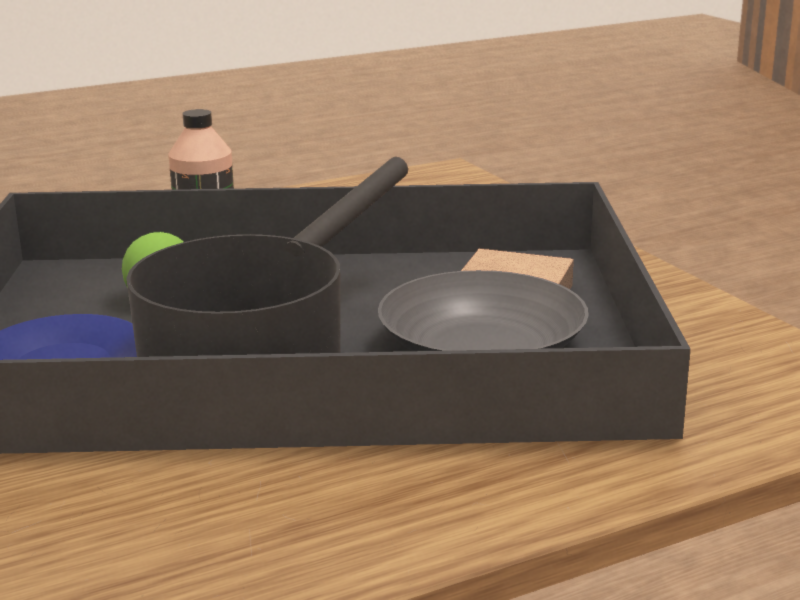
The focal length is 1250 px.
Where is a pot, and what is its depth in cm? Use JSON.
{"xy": [249, 286], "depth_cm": 109.2}
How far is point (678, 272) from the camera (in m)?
1.247
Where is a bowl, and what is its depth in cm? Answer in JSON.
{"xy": [482, 312], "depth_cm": 113.1}
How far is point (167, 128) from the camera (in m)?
4.920
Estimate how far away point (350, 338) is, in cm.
110.4
